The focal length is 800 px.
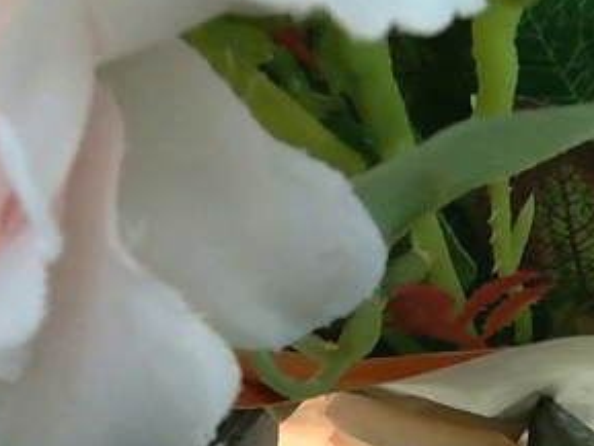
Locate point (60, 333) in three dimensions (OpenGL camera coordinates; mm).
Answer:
(-20, -10, -70)

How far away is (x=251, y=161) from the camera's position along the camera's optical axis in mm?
68

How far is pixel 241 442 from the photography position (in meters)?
0.12

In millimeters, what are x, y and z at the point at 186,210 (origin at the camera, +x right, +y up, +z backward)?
(-9, 1, -69)

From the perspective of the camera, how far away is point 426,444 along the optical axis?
0.443ft

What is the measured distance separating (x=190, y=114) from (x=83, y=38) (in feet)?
0.04

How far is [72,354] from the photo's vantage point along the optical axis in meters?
0.07

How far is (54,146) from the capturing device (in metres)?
0.07

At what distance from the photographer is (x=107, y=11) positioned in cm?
7.0

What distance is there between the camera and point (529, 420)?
13.6 cm

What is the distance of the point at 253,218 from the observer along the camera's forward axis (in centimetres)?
6.8

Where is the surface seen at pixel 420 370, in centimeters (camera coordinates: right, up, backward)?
(2.0, -2.4, -12.9)

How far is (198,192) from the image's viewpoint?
0.07 metres
